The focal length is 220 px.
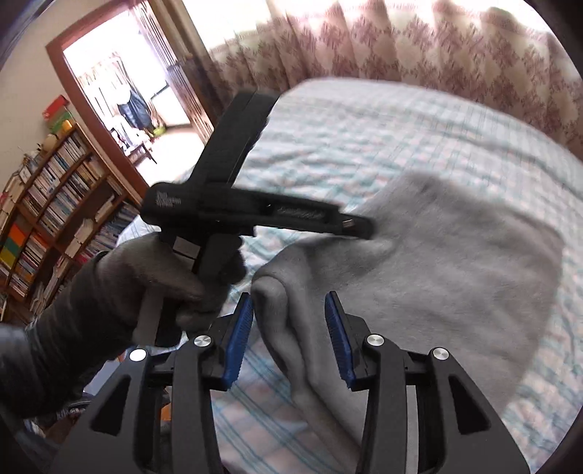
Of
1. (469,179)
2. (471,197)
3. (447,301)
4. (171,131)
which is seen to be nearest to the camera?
(447,301)

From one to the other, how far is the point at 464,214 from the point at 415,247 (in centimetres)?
6.6

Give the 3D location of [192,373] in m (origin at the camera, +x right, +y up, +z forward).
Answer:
(-0.030, -0.041, 0.057)

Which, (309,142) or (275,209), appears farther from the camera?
(309,142)

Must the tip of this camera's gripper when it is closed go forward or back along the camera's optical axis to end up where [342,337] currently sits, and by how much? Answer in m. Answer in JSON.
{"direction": "back", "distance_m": 0.048}

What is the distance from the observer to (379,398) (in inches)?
1.89

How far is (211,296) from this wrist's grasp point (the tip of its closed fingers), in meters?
0.051

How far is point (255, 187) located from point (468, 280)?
348 mm

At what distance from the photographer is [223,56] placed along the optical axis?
0.994 meters

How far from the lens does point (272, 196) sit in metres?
0.115

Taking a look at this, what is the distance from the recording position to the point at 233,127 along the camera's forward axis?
0.127 metres

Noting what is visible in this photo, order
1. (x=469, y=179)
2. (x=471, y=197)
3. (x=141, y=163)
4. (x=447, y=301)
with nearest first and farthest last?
(x=447, y=301) < (x=471, y=197) < (x=469, y=179) < (x=141, y=163)

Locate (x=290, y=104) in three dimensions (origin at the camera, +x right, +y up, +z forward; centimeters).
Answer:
(0.5, 38.9, 55.5)

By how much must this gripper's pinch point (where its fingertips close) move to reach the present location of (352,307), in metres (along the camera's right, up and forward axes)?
(0.049, -0.016, 0.039)

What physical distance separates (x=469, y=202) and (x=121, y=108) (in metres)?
5.123

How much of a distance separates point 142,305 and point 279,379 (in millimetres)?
134

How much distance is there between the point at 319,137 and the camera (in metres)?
0.429

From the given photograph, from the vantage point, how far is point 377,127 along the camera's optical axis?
15.57 inches

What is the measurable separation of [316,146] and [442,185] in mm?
275

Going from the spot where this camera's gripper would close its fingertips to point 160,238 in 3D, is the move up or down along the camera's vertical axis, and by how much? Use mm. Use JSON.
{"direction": "up", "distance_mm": 38}

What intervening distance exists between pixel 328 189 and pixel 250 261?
0.518 ft

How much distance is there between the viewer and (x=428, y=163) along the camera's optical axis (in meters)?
0.303

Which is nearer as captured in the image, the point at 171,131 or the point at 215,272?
the point at 215,272

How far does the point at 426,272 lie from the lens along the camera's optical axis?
0.539 ft

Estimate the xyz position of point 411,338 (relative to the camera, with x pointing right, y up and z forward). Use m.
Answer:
(0.092, -0.074, 0.141)

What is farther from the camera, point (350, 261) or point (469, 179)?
point (469, 179)

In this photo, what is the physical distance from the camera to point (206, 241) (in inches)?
4.94
